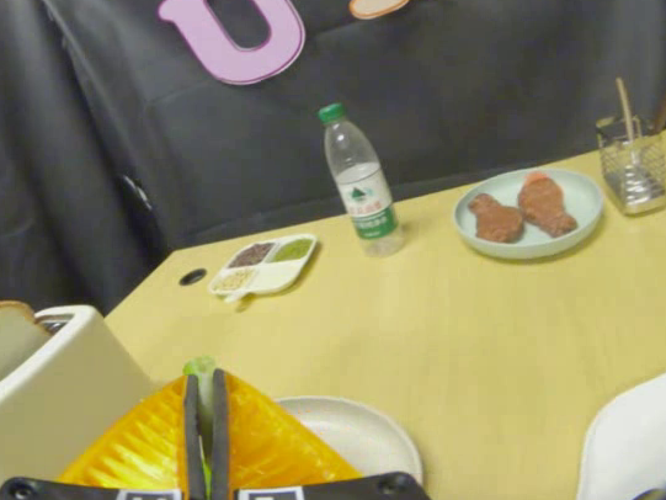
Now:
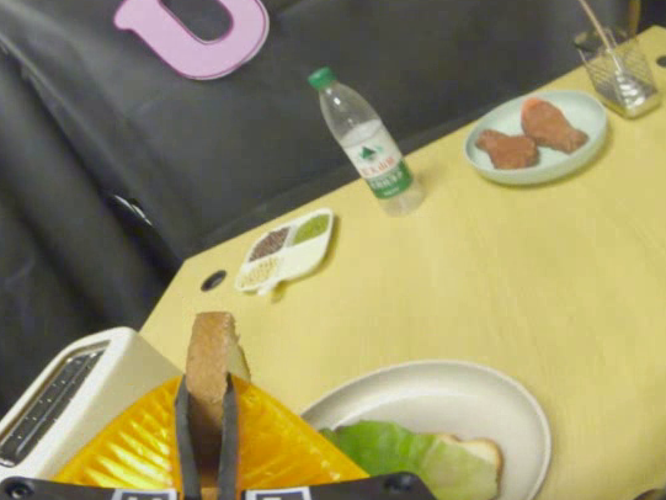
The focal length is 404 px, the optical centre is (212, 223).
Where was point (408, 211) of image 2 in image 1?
[384, 254]
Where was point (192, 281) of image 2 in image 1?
[173, 273]
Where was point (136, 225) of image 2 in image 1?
[136, 208]
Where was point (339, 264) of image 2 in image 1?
[306, 290]
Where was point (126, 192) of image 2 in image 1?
[134, 174]
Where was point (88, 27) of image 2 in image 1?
[132, 12]
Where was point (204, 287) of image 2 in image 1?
[182, 282]
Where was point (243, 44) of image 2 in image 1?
[275, 58]
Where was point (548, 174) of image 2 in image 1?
[524, 252]
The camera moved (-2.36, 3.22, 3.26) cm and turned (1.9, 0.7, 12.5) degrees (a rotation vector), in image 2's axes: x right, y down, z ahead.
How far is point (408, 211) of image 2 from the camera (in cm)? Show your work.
Same point in image 1: (384, 254)
Lens distortion: too large to triangulate
Estimated depth: about 50.2 cm
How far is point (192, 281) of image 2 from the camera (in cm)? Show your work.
Same point in image 1: (173, 273)
Lens distortion: too large to triangulate
Estimated depth: about 78.3 cm
